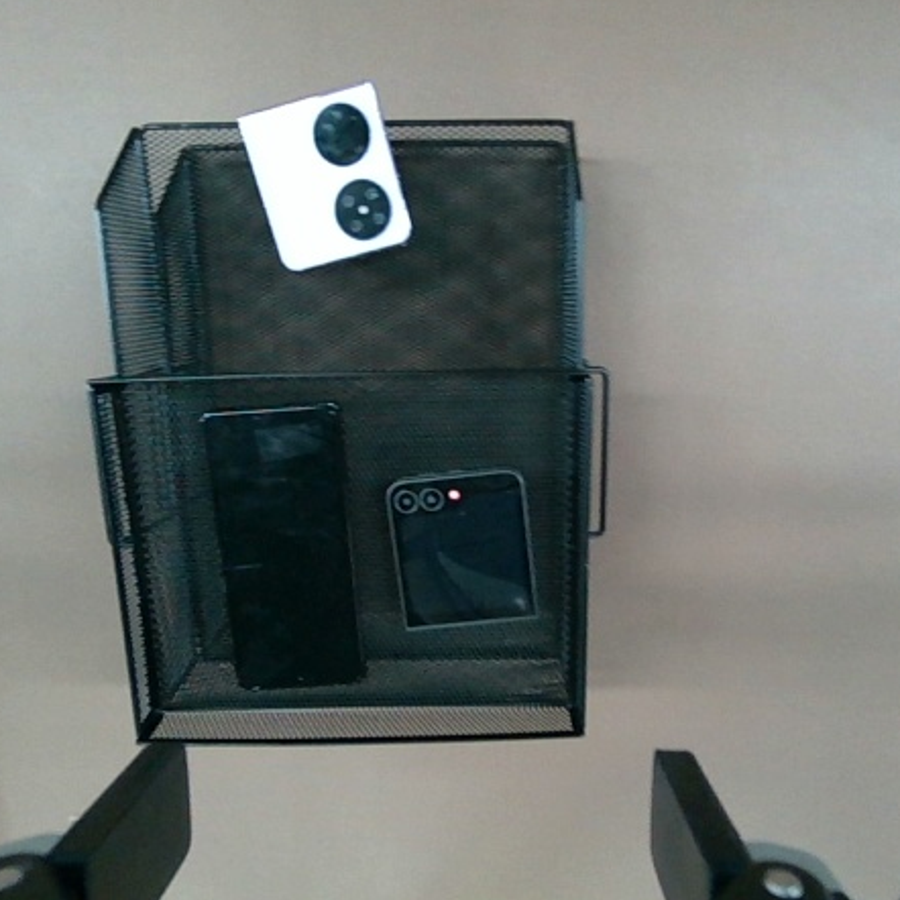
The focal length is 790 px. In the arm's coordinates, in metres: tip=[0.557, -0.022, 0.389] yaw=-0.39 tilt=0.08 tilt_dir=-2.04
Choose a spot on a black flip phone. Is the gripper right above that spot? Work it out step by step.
Black flip phone: at (461, 550)
Where the gripper would land: (456, 503)
Gap right in the image ≈ 0.002 m
Gap up in the image ≈ -0.026 m
Image right, in the arm's axes = (cos(yaw), sin(yaw)) = (cos(-0.39), sin(-0.39)) = (0.925, -0.380)
Image up, in the arm's axes = (-sin(yaw), cos(yaw)) = (0.380, 0.925)
Move = gap right × image right + gap up × image up = 0.002 × (0.925, -0.380) + (-0.026) × (0.380, 0.925) = (-0.008, -0.025) m
Goal = tip + move = (0.557, -0.022) + (-0.008, -0.025) = (0.549, -0.047) m
Distance to move = √((-0.008)² + (-0.025)²) = 0.026 m
Lined up (within 0.02 m)? 0.026 ≥ 0.02, so no
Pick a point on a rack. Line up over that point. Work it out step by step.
Rack: at (587, 459)
Where the gripper would land: (456, 503)
Gap right in the image ≈ 0.068 m
Gap up in the image ≈ 0.021 m
Image right, in the arm's axes = (cos(yaw), sin(yaw)) = (cos(-0.39), sin(-0.39)) = (0.925, -0.380)
Image up, in the arm's axes = (-sin(yaw), cos(yaw)) = (0.380, 0.925)
Move = gap right × image right + gap up × image up = 0.068 × (0.925, -0.380) + 0.021 × (0.380, 0.925) = (0.071, -0.006) m
Goal = tip + move = (0.557, -0.022) + (0.071, -0.006) = (0.628, -0.028) m
Distance to move = √(0.071² + (-0.006)²) = 0.071 m
Lined up before the move (within 0.02 m)? 0.071 ≥ 0.02, so no
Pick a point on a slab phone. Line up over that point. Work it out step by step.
Slab phone: at (282, 544)
Where the gripper would land: (456, 503)
Gap right in the image ≈ -0.092 m
Gap up in the image ≈ -0.021 m
Image right, in the arm's axes = (cos(yaw), sin(yaw)) = (cos(-0.39), sin(-0.39)) = (0.925, -0.380)
Image up, in the arm's axes = (-sin(yaw), cos(yaw)) = (0.380, 0.925)
Move = gap right × image right + gap up × image up = -0.092 × (0.925, -0.380) + (-0.021) × (0.380, 0.925) = (-0.093, 0.016) m
Goal = tip + move = (0.557, -0.022) + (-0.093, 0.016) = (0.464, -0.006) m
Distance to move = √((-0.093)² + 0.016²) = 0.094 m
Lined up before the move (within 0.02 m)? 0.094 ≥ 0.02, so no
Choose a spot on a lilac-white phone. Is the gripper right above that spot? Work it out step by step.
Lilac-white phone: at (326, 174)
Where the gripper would land: (456, 503)
Gap right in the image ≈ -0.067 m
Gap up in the image ≈ 0.171 m
Image right, in the arm's axes = (cos(yaw), sin(yaw)) = (cos(-0.39), sin(-0.39)) = (0.925, -0.380)
Image up, in the arm's axes = (-sin(yaw), cos(yaw)) = (0.380, 0.925)
Move = gap right × image right + gap up × image up = -0.067 × (0.925, -0.380) + 0.171 × (0.380, 0.925) = (0.003, 0.184) m
Goal = tip + move = (0.557, -0.022) + (0.003, 0.184) = (0.560, 0.162) m
Distance to move = √(0.003² + 0.184²) = 0.184 m
Lined up (within 0.02 m)? 0.184 ≥ 0.02, so no
